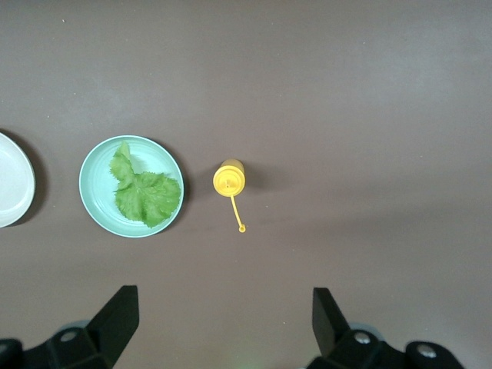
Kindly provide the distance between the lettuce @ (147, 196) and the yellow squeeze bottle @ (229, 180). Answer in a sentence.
The lettuce @ (147, 196) and the yellow squeeze bottle @ (229, 180) sit about 219 millimeters from each other.
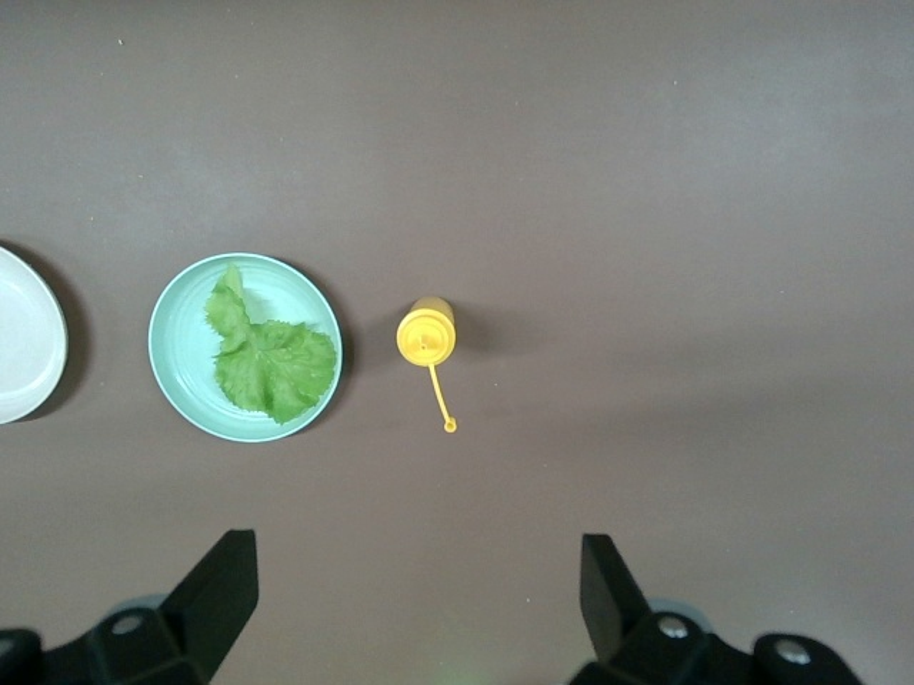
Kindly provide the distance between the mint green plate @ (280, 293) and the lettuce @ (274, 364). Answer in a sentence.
The mint green plate @ (280, 293) and the lettuce @ (274, 364) sit about 75 millimeters from each other.
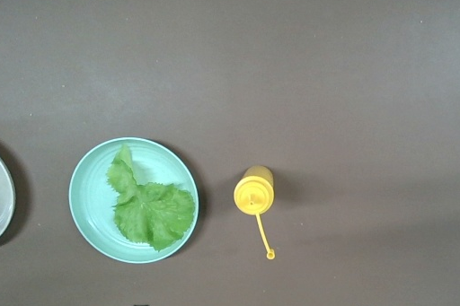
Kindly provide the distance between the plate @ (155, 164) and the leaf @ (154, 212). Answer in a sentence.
The plate @ (155, 164) and the leaf @ (154, 212) sit about 74 millimeters from each other.
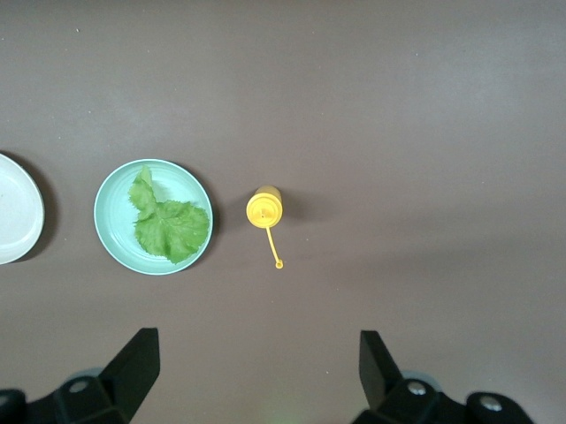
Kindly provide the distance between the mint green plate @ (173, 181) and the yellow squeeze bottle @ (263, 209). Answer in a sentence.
The mint green plate @ (173, 181) and the yellow squeeze bottle @ (263, 209) sit about 214 millimeters from each other.
